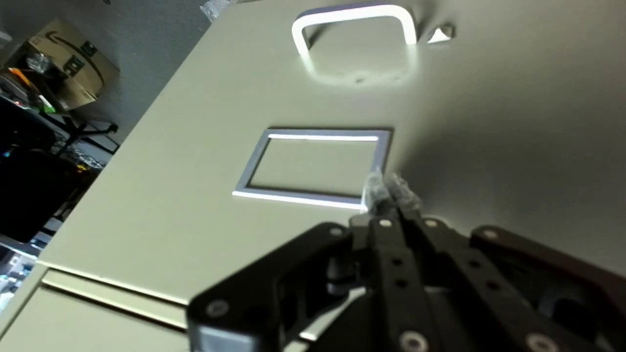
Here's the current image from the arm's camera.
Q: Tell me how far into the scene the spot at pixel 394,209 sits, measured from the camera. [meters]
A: 0.147 m
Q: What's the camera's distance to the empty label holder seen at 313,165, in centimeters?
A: 21.3 cm
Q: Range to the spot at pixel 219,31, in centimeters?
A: 37.0 cm
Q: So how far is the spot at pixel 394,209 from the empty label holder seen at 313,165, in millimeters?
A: 77 mm
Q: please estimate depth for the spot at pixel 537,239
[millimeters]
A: 150 mm
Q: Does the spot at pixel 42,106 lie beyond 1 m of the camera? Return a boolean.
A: true
